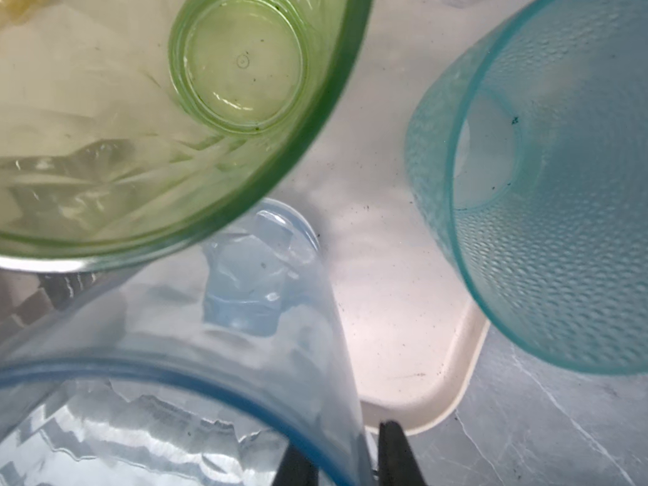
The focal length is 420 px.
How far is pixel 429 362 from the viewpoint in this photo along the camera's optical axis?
216mm

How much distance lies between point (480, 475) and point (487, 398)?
44 mm

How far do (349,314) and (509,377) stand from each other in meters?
0.092

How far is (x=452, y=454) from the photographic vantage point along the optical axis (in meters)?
0.233

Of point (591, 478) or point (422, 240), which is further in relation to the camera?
point (591, 478)

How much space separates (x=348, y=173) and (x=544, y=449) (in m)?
0.179

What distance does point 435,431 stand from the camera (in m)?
0.230

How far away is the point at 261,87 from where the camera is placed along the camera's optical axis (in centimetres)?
18.3

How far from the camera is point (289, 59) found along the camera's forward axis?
0.591 ft

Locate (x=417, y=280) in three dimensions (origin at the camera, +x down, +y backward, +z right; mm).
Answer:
(16, -205, 46)

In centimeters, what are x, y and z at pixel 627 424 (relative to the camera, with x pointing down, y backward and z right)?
(9.2, -22.9, 16.7)

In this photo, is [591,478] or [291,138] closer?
[291,138]

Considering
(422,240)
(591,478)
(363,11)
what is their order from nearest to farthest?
(363,11) → (422,240) → (591,478)

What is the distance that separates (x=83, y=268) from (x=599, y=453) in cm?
27.5

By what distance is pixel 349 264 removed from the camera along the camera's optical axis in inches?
8.02

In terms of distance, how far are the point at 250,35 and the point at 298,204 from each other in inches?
2.83

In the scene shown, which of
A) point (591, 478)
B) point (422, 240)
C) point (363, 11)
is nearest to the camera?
point (363, 11)

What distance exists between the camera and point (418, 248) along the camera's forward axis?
0.201 metres

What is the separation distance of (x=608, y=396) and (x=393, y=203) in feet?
0.513

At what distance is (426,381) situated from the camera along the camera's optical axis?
0.218 m

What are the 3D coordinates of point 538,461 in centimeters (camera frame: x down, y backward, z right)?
(11.1, -23.4, 11.9)

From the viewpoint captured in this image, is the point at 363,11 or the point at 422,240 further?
the point at 422,240

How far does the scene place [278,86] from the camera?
7.21 inches
